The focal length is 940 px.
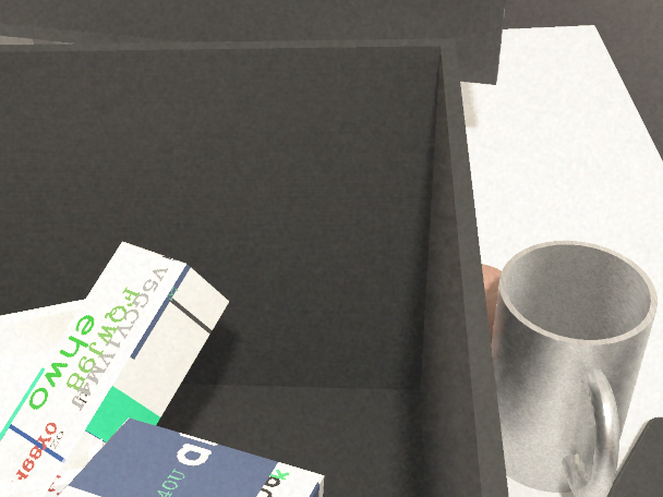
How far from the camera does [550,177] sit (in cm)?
69.0

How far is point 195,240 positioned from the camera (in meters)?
0.470

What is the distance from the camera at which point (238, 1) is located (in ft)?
2.094

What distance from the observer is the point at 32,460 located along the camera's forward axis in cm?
36.4

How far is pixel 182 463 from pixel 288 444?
206 mm

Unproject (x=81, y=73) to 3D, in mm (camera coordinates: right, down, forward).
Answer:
(-110, -77, 409)

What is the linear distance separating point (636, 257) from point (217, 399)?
287mm

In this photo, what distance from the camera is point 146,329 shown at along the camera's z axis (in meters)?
0.374

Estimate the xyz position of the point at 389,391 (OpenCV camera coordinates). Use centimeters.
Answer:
(3.3, 8.1, 53.5)

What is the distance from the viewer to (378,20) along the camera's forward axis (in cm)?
62.2

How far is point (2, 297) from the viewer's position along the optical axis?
502 millimetres

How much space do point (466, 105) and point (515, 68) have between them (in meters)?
0.073

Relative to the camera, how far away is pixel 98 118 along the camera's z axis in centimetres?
42.4
